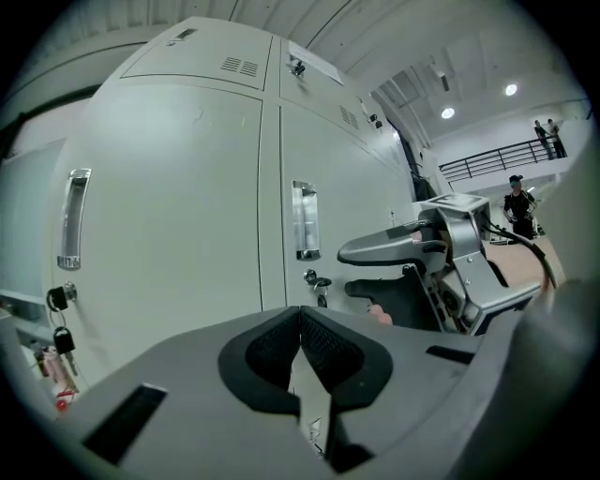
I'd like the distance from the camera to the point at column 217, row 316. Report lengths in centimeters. Roughly 12.7 cm
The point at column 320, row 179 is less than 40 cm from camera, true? Yep
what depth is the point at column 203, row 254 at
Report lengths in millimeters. Roughly 127 mm
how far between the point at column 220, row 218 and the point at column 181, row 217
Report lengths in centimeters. Roughly 4.1 cm
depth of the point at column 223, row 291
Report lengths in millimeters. Roughly 133 mm
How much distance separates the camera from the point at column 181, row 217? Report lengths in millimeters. Roughly 117 mm
